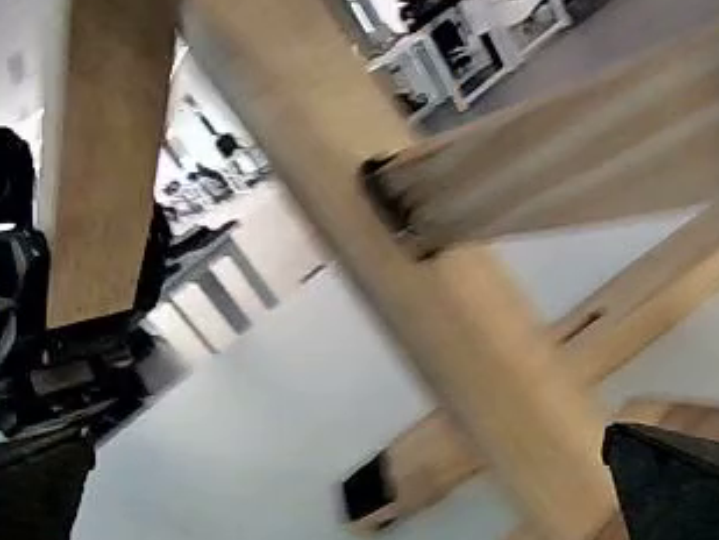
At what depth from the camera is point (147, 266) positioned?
0.212 meters

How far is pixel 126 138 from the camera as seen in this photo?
0.566 ft

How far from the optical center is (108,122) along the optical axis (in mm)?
167

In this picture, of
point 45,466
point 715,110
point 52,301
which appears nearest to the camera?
point 45,466

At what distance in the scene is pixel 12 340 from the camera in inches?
8.17

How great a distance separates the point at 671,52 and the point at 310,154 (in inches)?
3.75

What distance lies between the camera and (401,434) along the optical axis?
0.370 m

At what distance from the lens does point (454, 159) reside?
0.186m

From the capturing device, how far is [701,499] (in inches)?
2.95

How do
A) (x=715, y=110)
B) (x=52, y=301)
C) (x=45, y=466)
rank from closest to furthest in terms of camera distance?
(x=45, y=466) < (x=715, y=110) < (x=52, y=301)

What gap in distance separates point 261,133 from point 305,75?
21 mm

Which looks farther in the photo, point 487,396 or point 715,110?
point 487,396

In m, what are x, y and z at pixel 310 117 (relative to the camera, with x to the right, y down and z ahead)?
(-0.014, -0.041, 0.206)

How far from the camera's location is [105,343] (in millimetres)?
222

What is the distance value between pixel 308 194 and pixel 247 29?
0.147 ft

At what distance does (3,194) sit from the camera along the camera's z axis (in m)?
0.268

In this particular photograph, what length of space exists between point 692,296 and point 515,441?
0.146 metres

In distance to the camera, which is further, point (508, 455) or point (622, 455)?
point (508, 455)

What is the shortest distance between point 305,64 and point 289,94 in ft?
0.034

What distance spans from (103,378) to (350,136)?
11.2cm

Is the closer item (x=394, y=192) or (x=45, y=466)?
(x=45, y=466)

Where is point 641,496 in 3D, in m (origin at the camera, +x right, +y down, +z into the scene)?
(0.036, 0.029, 0.089)

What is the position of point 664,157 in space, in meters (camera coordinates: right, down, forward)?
(0.058, -0.021, 0.146)
